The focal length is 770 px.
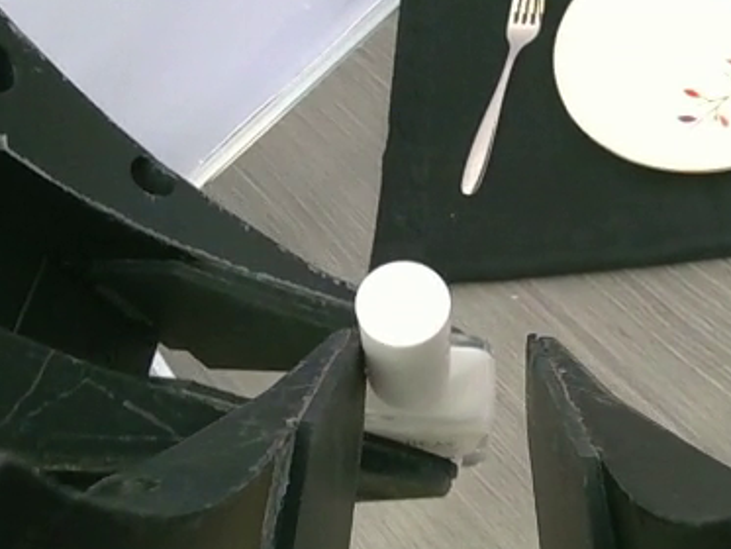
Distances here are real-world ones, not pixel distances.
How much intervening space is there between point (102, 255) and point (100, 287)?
1.3 cm

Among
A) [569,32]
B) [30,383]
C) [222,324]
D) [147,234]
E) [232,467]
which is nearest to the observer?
[232,467]

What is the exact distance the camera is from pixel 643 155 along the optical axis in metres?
0.487

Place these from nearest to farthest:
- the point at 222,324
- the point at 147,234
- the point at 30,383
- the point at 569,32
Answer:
the point at 30,383 < the point at 147,234 < the point at 222,324 < the point at 569,32

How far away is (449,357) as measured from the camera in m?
0.141

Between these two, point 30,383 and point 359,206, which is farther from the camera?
point 359,206

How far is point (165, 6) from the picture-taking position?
24.15 inches

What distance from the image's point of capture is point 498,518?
0.449 m

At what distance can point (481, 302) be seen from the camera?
50.9 cm

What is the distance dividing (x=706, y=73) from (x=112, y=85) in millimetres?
453

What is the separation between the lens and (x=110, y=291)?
0.544ft

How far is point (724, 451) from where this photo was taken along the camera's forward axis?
0.412 metres

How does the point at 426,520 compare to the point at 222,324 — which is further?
the point at 426,520

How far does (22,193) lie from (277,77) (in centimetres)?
59.7

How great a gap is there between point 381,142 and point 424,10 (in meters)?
0.123

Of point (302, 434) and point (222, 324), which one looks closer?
point (302, 434)

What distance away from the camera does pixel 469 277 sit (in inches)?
20.19

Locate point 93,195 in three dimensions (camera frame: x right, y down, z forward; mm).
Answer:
(-47, -14, 138)

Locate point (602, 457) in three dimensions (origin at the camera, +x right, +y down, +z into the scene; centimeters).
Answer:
(2.6, 2.0, 8.3)

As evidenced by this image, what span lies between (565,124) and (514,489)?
0.827 feet

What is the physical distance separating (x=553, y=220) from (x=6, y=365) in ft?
1.387

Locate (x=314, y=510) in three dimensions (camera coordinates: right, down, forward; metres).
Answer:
(-0.006, 0.030, 0.101)

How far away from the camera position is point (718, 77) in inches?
19.42
